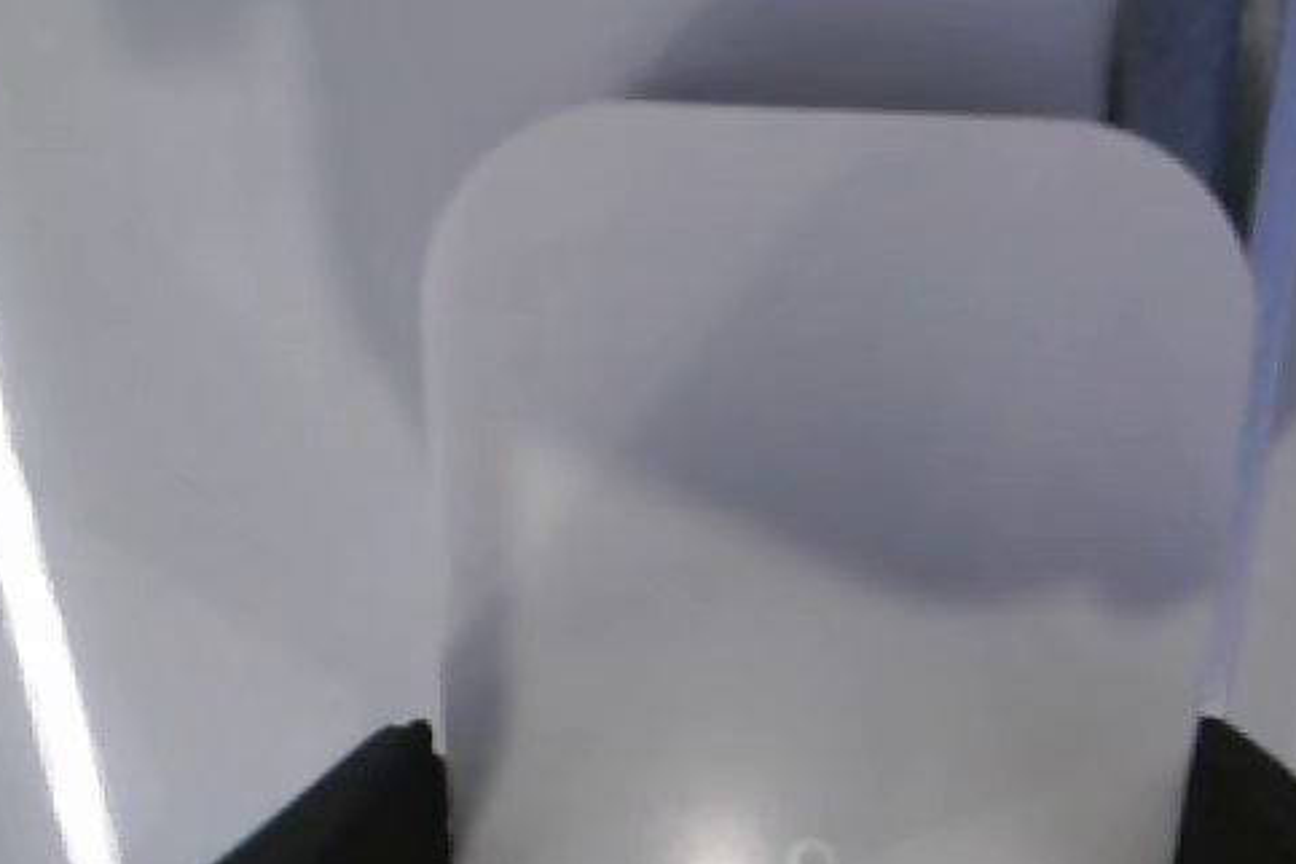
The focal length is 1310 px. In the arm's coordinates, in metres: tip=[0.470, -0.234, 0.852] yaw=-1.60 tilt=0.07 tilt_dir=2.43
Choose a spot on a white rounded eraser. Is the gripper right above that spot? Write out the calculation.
White rounded eraser: pixel (822, 658)
Spot straight below the gripper: (790, 803)
Error right in the picture ≈ 0.002 m
Error up in the picture ≈ 0.022 m
Picture right, in the arm's axes = (cos(yaw), sin(yaw)) = (cos(-1.60), sin(-1.60)) = (-0.029, -1.000)
Picture up, in the arm's axes = (-sin(yaw), cos(yaw)) = (1.000, -0.029)
Move = error right × picture right + error up × picture up = 0.002 × (-0.029, -1.000) + 0.022 × (1.000, -0.029) = (0.022, -0.003) m
Goal = tip + move = (0.470, -0.234) + (0.022, -0.003) = (0.492, -0.237) m
Length of the move = √(0.022² + (-0.003)²) = 0.022 m
Lined up (within 0.02 m)? 0.022 ≥ 0.02, so no
